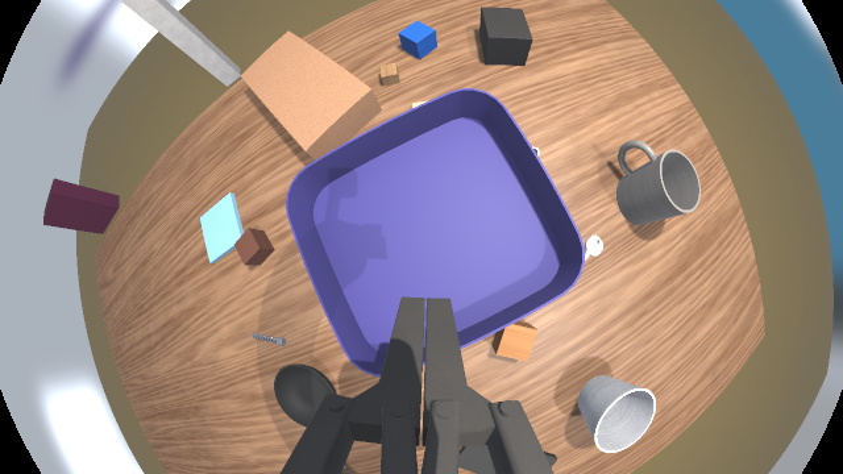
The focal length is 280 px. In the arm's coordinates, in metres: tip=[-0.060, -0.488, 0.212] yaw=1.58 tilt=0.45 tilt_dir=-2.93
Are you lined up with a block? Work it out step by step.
Block: at (515, 341)
Going straight down, the gripper lands at: (443, 280)
Error right in the image ≈ 0.081 m
Error up in the image ≈ -0.065 m
Image right, in the arm's axes = (cos(yaw), sin(yaw)) = (cos(1.58), sin(1.58)) = (-0.009, 1.000)
Image up, in the arm's axes = (-sin(yaw), cos(yaw)) = (-1.000, -0.009)
Move = error right · image right + error up · image up = 0.081 · (-0.009, 1.000) + (-0.065) · (-1.000, -0.009) = (0.064, 0.082) m
Target = tip + move = (-0.060, -0.488) + (0.064, 0.082) = (0.004, -0.406) m
Distance to move = √(0.064² + 0.082²) = 0.104 m
Lined up (within 0.02 m)? 0.104 ≥ 0.02, so no
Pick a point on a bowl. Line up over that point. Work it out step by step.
Bowl: at (300, 391)
Going straight down, the gripper lands at: (443, 280)
Error right in the image ≈ -0.194 m
Error up in the image ≈ -0.175 m
Image right, in the arm's axes = (cos(yaw), sin(yaw)) = (cos(1.58), sin(1.58)) = (-0.009, 1.000)
Image up, in the arm's axes = (-sin(yaw), cos(yaw)) = (-1.000, -0.009)
Move = error right · image right + error up · image up = -0.194 · (-0.009, 1.000) + (-0.175) · (-1.000, -0.009) = (0.177, -0.192) m
Target = tip + move = (-0.060, -0.488) + (0.177, -0.192) = (0.117, -0.680) m
Distance to move = √(0.177² + (-0.192)²) = 0.261 m
Lined up already (within 0.02 m)? 0.261 ≥ 0.02, so no
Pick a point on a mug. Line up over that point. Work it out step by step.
Mug: at (648, 188)
Going straight down, the gripper lands at: (443, 280)
Error right in the image ≈ 0.235 m
Error up in the image ≈ 0.104 m
Image right, in the arm's axes = (cos(yaw), sin(yaw)) = (cos(1.58), sin(1.58)) = (-0.009, 1.000)
Image up, in the arm's axes = (-sin(yaw), cos(yaw)) = (-1.000, -0.009)
Move = error right · image right + error up · image up = 0.235 · (-0.009, 1.000) + 0.104 · (-1.000, -0.009) = (-0.106, 0.234) m
Target = tip + move = (-0.060, -0.488) + (-0.106, 0.234) = (-0.166, -0.254) m
Distance to move = √((-0.106)² + 0.234²) = 0.257 m
Lined up already (within 0.02 m)? 0.257 ≥ 0.02, so no
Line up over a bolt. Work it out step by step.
Bolt: at (269, 339)
Going straight down, the gripper lands at: (443, 280)
Error right in the image ≈ -0.240 m
Error up in the image ≈ -0.101 m
Image right, in the arm's axes = (cos(yaw), sin(yaw)) = (cos(1.58), sin(1.58)) = (-0.009, 1.000)
Image up, in the arm's axes = (-sin(yaw), cos(yaw)) = (-1.000, -0.009)
Move = error right · image right + error up · image up = -0.240 · (-0.009, 1.000) + (-0.101) · (-1.000, -0.009) = (0.103, -0.239) m
Target = tip + move = (-0.060, -0.488) + (0.103, -0.239) = (0.043, -0.727) m
Distance to move = √(0.103² + (-0.239)²) = 0.260 m
Lined up already (within 0.02 m)? 0.260 ≥ 0.02, so no
